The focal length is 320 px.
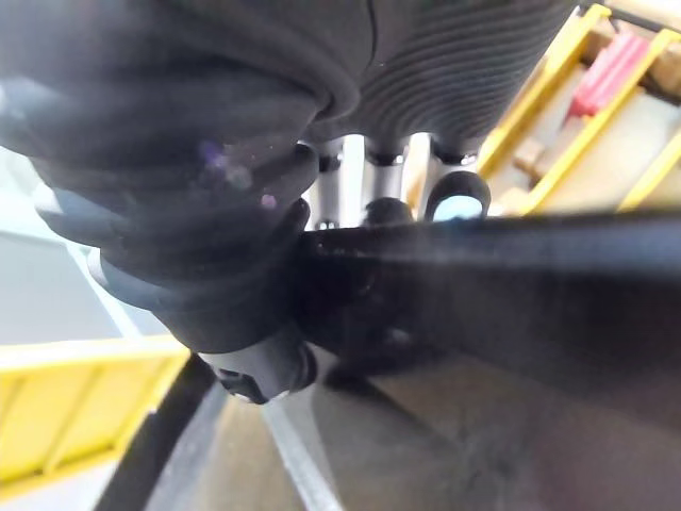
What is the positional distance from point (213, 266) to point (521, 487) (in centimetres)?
7.6

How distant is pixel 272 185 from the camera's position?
0.199ft

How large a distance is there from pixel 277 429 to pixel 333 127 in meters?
0.103

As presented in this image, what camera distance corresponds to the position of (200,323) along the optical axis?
69 mm

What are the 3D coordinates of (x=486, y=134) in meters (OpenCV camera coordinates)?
(0.051, -0.044, 0.105)

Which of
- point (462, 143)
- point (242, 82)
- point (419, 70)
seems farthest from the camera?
point (462, 143)

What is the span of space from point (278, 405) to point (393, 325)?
0.060 meters

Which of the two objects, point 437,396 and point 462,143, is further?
point 462,143

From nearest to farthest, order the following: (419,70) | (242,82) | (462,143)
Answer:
(242,82), (419,70), (462,143)

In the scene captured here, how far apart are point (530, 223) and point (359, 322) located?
0.137 ft

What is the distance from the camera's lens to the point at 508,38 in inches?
2.42

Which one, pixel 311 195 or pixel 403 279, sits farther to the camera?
pixel 311 195

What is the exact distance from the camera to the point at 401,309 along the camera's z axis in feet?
0.233

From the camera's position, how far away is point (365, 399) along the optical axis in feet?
0.285

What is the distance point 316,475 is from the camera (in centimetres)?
10.0

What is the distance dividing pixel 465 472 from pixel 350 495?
3.9 centimetres

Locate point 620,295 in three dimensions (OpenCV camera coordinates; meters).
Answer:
(0.044, 0.004, 0.048)

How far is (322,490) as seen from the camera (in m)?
0.099

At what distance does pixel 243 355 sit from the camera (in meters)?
0.078

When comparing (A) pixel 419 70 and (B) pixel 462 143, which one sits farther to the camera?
(B) pixel 462 143

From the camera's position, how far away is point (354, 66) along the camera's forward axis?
55 millimetres

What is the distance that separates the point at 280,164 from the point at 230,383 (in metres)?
0.057

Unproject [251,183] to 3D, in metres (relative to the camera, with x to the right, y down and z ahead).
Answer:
(-0.014, -0.015, 0.057)
